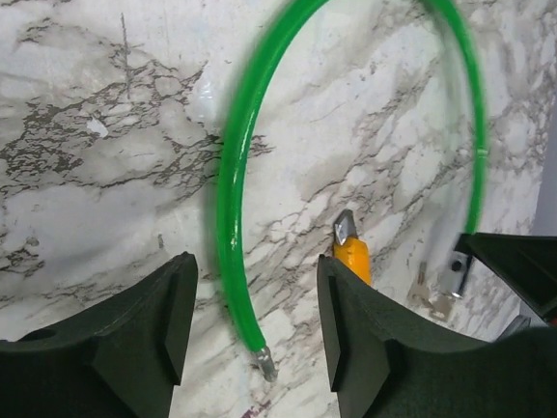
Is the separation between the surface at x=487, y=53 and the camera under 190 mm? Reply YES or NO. NO
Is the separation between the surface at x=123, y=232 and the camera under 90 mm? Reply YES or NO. NO
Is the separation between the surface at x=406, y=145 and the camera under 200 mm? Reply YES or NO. NO
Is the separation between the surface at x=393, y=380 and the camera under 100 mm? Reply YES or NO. YES
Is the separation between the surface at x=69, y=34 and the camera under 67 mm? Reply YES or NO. NO
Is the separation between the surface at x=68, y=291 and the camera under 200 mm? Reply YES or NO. YES
